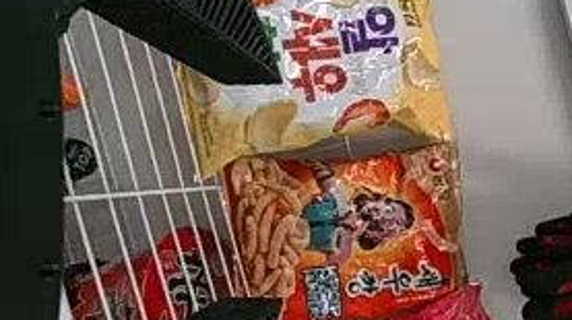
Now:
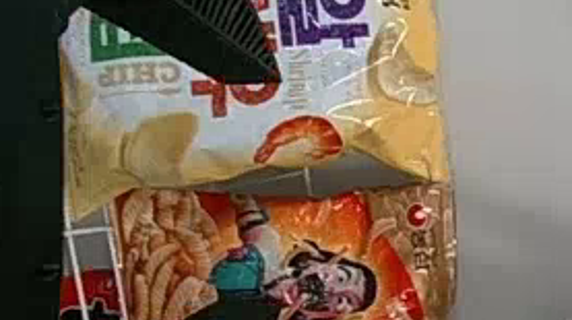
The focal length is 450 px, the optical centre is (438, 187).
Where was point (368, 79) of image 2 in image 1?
[402, 73]
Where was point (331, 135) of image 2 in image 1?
[383, 111]
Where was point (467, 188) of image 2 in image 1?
[467, 144]
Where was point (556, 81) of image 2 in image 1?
[517, 72]
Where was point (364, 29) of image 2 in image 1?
[396, 41]
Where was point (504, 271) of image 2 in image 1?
[491, 201]
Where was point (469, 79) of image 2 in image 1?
[459, 72]
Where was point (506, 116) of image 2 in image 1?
[486, 97]
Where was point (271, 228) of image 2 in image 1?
[337, 179]
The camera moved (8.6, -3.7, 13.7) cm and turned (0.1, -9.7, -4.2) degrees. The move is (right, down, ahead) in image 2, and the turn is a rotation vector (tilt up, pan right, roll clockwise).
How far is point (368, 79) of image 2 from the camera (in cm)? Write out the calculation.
In image 1: (402, 73)
Lens distortion: small
Without the rotation = (402, 73) rotated by (-0.1, 9.7, 4.2) degrees = (487, 74)
Parallax in x = 487 - 368 = 119 px
Pixels from centre = 487 - 438 = 49 px
Depth = (focal length · move right - pixels from centre · move ahead) / parallax = (450 · 8.6 - 49 · 13.7) / 119 = (3870 - 671.3) / 119 = 3198.7 / 119 = 26.9 cm
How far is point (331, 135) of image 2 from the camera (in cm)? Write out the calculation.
In image 1: (383, 111)
Lens distortion: small
Without the rotation = (383, 111) rotated by (-0.1, 9.7, 4.2) degrees = (465, 111)
Parallax in x = 465 - 331 = 134 px
Pixels from centre = 465 - 438 = 27 px
Depth = (focal length · move right - pixels from centre · move ahead) / parallax = (450 · 8.6 - 27 · 13.7) / 134 = (3870 - 369.9) / 134 = 3500.1 / 134 = 26.1 cm
